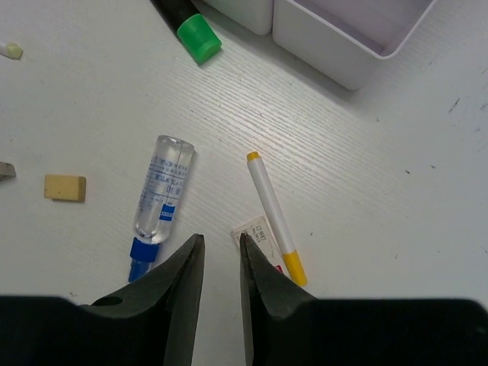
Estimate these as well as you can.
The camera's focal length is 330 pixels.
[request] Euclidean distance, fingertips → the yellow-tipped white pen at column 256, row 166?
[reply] around 15 cm
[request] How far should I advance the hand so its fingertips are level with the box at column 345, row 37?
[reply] around 14 cm
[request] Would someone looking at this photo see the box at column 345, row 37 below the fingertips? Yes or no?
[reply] no
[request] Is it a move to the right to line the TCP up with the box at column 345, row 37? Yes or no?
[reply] yes
